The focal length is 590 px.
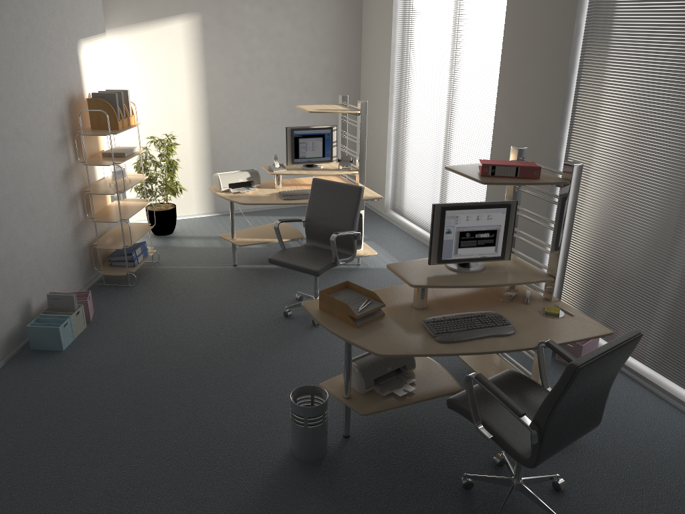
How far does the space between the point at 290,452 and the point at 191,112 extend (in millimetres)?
4701

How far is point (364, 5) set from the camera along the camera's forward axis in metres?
7.16

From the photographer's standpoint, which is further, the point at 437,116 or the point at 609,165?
the point at 437,116

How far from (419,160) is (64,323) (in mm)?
3970

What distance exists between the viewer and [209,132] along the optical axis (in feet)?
23.0

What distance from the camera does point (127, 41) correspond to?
635 cm

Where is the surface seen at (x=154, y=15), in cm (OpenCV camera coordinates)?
(-201, -259, 637)

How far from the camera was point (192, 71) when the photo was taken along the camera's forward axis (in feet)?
22.0

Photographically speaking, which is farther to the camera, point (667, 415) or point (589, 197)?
point (589, 197)

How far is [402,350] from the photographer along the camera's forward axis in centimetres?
300

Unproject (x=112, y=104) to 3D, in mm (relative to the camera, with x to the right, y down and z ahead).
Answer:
(-1958, -1299, 5041)

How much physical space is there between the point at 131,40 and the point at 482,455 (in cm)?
550

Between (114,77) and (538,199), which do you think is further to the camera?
(114,77)

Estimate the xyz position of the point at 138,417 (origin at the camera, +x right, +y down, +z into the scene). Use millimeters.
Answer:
(-1247, 985, 3631)

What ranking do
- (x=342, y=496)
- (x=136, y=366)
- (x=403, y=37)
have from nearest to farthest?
(x=342, y=496) < (x=136, y=366) < (x=403, y=37)

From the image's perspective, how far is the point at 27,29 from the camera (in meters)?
4.33

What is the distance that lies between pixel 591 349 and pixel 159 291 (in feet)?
11.8

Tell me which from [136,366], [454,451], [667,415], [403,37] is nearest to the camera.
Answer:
[454,451]

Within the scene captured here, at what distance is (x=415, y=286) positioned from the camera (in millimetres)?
3366

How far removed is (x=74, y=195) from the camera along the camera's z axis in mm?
5089

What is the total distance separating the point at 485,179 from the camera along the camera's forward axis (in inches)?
129

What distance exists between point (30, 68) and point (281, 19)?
327 centimetres

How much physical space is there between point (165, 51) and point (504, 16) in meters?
3.66
